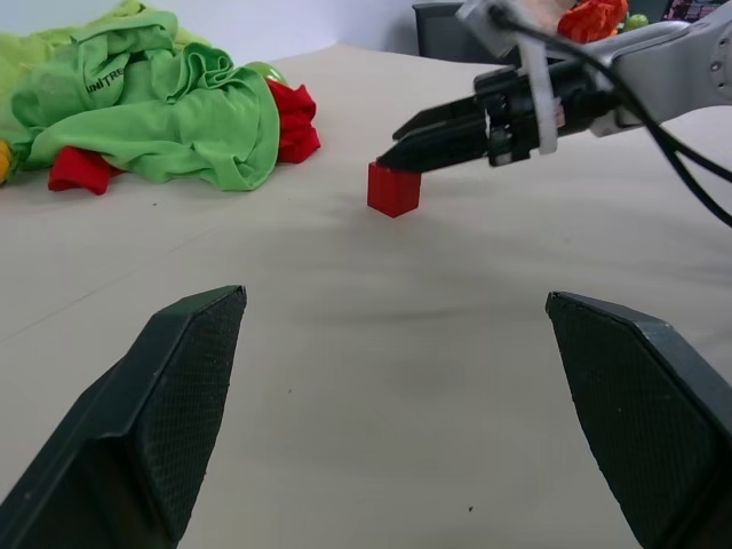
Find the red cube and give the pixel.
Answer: (395, 189)
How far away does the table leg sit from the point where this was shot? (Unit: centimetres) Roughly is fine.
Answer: Not in view
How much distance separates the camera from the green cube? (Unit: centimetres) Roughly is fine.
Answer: Not found
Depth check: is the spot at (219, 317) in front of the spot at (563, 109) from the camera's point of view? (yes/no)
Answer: Yes
